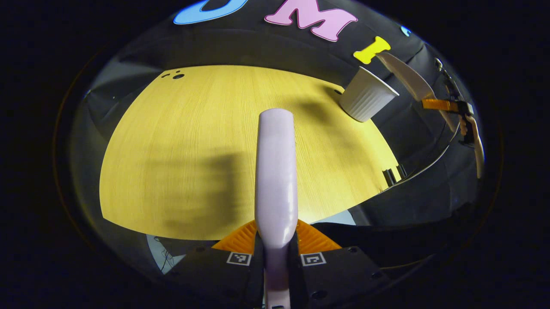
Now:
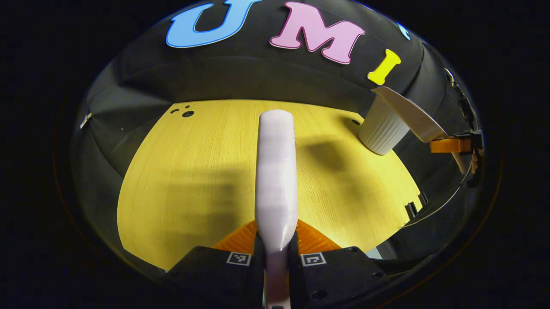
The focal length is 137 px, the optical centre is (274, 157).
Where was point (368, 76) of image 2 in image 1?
[354, 54]
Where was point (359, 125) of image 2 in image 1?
[340, 94]
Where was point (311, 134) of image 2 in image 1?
[295, 97]
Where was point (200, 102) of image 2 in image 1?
[190, 67]
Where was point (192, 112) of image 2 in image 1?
[182, 75]
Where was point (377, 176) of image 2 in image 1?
[356, 139]
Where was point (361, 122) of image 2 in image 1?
[342, 92]
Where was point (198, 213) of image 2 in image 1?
[181, 156]
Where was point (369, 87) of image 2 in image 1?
[354, 64]
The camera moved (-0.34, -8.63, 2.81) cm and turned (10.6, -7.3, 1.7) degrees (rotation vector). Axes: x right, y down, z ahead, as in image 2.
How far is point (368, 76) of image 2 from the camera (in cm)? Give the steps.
Match in image 1: (354, 54)
Lens distortion: too large to triangulate
Depth by eye ~ 46.8 cm
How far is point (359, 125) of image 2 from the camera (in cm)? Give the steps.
Match in image 1: (340, 94)
Lens distortion: too large to triangulate
Depth by eye ~ 63.4 cm
